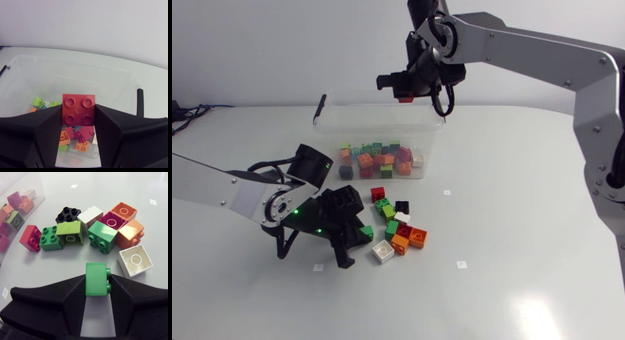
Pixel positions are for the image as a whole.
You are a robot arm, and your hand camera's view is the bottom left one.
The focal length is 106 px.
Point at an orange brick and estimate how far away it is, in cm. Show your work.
Location: (130, 233)
Edges: (123, 226), (136, 244)
Size in pixels = √((136 − 123)² + (244 − 226)²) = 22 px
Physical size ≈ 2.7 cm
Distance from the camera = focal length × physical size ÷ size in pixels = 106 × 2.7 ÷ 22 = 13.0 cm
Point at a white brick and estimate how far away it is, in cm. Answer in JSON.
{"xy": [135, 261], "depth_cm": 11.5}
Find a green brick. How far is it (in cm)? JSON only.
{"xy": [96, 274], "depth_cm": 9.7}
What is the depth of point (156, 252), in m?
0.14
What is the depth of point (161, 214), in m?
0.18
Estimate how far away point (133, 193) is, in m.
0.21
